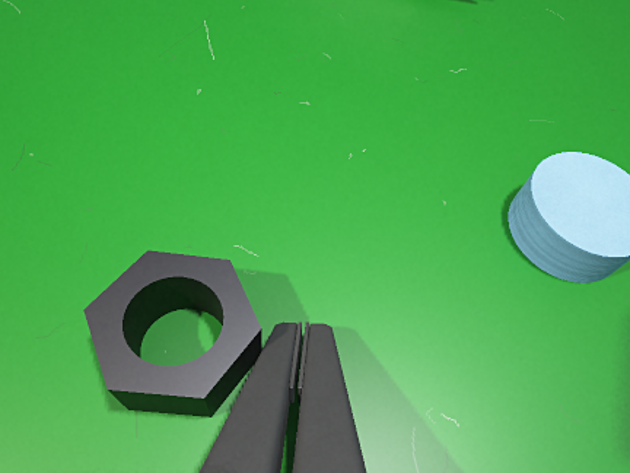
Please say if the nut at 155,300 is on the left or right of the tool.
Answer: left
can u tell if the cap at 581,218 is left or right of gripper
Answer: right
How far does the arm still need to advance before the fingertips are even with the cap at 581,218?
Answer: 3.9 centimetres
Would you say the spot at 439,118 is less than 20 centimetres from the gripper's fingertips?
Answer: yes
